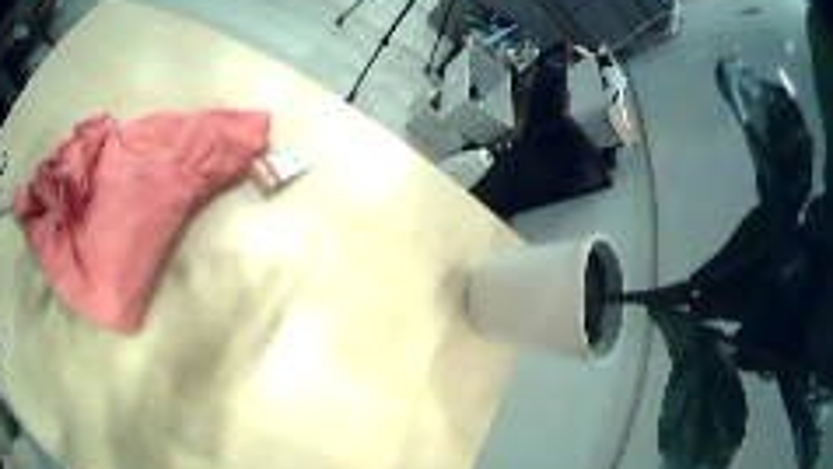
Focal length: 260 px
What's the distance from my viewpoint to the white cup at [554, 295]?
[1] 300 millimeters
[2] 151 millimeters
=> [1]
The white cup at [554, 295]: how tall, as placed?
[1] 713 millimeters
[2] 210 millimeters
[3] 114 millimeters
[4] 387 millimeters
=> [2]
